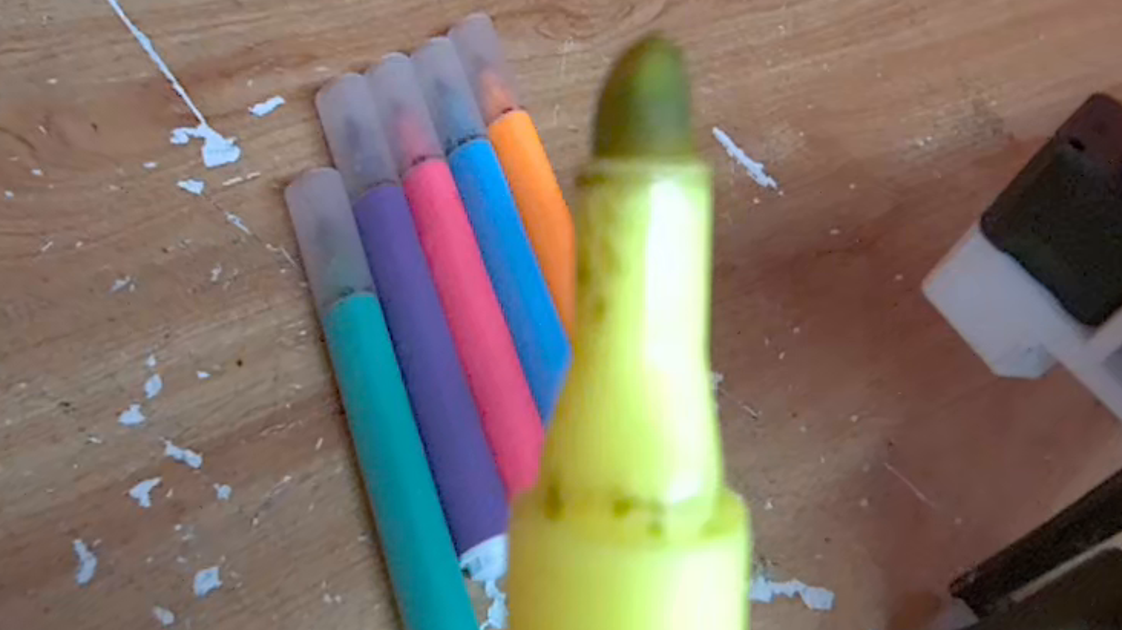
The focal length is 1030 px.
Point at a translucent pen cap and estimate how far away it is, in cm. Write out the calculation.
Location: (322, 215)
Edges: (309, 172), (346, 296)
Apparent size = sqrt((346 - 309)^2 + (296 - 172)^2) = 129 px
Physical size: about 3.3 cm
Distance from the camera = focal length * physical size / apparent size = 1030 * 3.3 / 129 = 26.3 cm
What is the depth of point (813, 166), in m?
0.369
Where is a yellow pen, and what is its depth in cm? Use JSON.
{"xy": [629, 521], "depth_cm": 5.7}
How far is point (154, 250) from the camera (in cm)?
25.0
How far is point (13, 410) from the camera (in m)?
0.220
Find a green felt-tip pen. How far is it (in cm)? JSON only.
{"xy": [394, 463], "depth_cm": 23.6}
